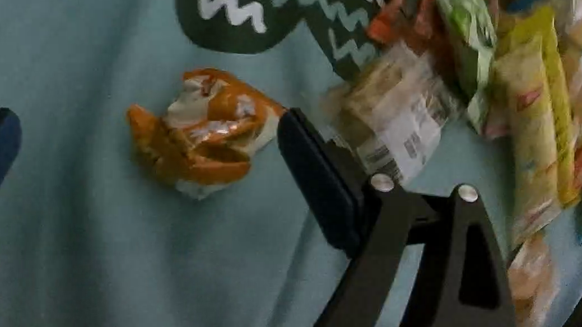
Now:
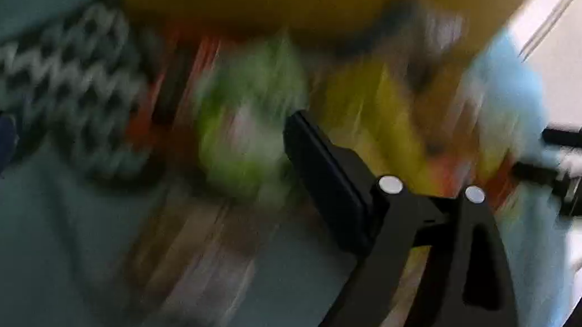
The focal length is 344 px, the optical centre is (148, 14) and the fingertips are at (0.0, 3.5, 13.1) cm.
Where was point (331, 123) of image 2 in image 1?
[519, 57]
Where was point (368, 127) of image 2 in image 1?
[545, 65]
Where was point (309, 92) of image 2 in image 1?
[494, 30]
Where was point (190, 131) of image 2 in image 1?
[443, 33]
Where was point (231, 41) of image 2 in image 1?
out of view
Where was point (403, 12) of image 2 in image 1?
out of view
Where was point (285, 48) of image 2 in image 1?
out of view
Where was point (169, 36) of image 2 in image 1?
out of view
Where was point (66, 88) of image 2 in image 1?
out of view
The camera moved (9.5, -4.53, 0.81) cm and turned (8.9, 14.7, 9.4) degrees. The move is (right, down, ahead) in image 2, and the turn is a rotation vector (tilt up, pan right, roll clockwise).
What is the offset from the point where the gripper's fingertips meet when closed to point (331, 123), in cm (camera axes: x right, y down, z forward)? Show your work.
In image 1: (519, 57)
Lens distortion: too large to triangulate
Estimated depth ≈ 15.3 cm
Right of the camera ≈ 9.5 cm
Down from the camera ≈ 5.7 cm
Offset = (right, down, depth) - fingertips = (9.5, 5.7, 15.3) - (0.0, 3.5, 13.1) = (9.5, 2.2, 2.2) cm
Between the fingers? no
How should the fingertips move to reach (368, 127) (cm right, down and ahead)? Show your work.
In image 1: (545, 65)
Lens distortion: too large to triangulate
Estimated depth ≈ 13.8 cm
Right of the camera ≈ 10.9 cm
Down from the camera ≈ 5.6 cm
Offset = (right, down, depth) - fingertips = (10.9, 5.6, 13.8) - (0.0, 3.5, 13.1) = (10.9, 2.1, 0.7) cm
Between the fingers? no
